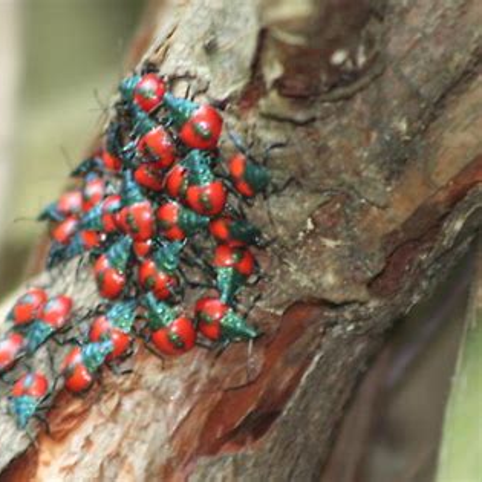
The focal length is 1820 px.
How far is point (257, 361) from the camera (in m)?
0.181
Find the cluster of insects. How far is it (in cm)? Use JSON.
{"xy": [140, 247], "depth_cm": 18.5}
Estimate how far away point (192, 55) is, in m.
0.178
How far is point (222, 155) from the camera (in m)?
0.176
